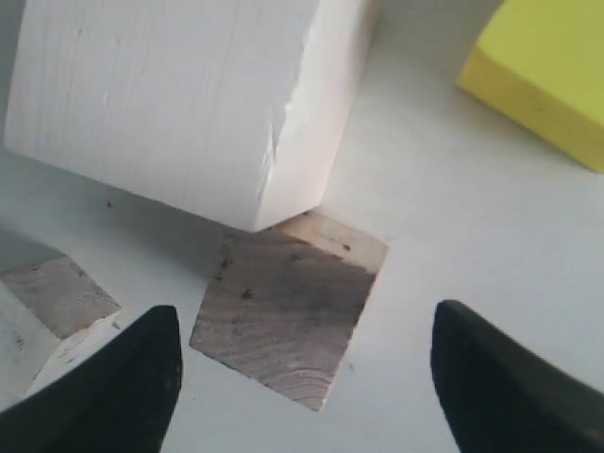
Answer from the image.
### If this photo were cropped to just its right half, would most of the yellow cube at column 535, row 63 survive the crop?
yes

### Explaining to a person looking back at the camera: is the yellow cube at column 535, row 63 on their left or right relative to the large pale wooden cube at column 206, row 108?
left

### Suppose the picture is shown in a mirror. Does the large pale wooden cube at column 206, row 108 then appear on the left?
no

